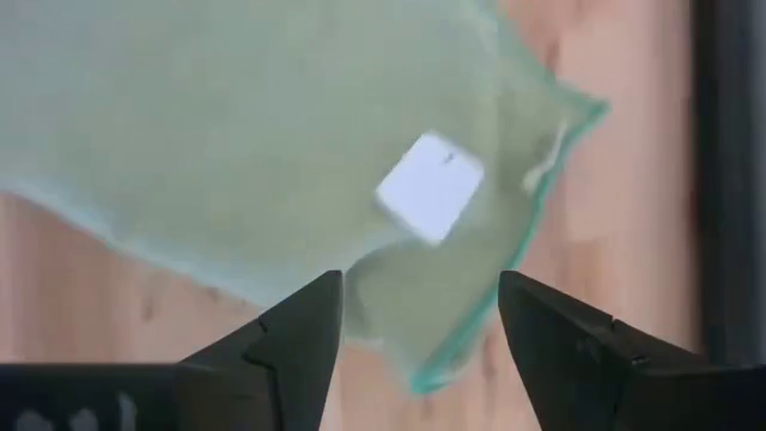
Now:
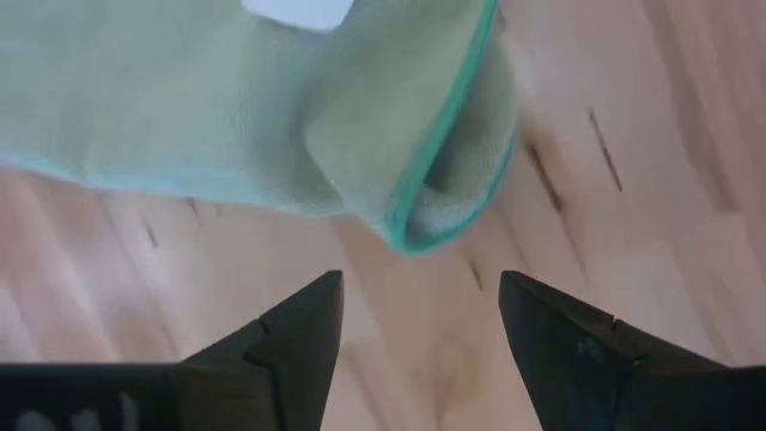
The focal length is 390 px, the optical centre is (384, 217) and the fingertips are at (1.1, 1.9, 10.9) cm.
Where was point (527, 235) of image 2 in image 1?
[465, 399]
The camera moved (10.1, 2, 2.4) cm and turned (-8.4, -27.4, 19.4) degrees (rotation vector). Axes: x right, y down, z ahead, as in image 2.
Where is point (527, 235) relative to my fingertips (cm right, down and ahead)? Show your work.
Same point in image 1: (465, 399)
Lens distortion: small
Without the rotation = (465, 399) rotated by (8.4, 27.4, -19.4) degrees = (752, 294)
Parallax in x = 752 - 527 = 225 px
Pixels from centre = 752 - 384 = 368 px
Depth = (focal length × move right - pixels from centre × move ahead) / parallax = (390 × 10.1 - 368 × 2.4) / 225 = (3939 - 883.2) / 225 = 3055.8 / 225 = 13.6 cm
Right of the camera = (x - centre x) × depth / focal length = (527 - 384) × 13.6 / 390 = 5.0 cm
Down from the camera = (y - centre y) × depth / focal length = (235 - 217) × 13.6 / 390 = 0.6 cm
Offset = (right, down, depth) - fingertips = (5.0, 0.6, 13.6) - (1.1, 1.9, 10.9) = (3.9, -1.3, 2.7) cm
Between the fingers? no
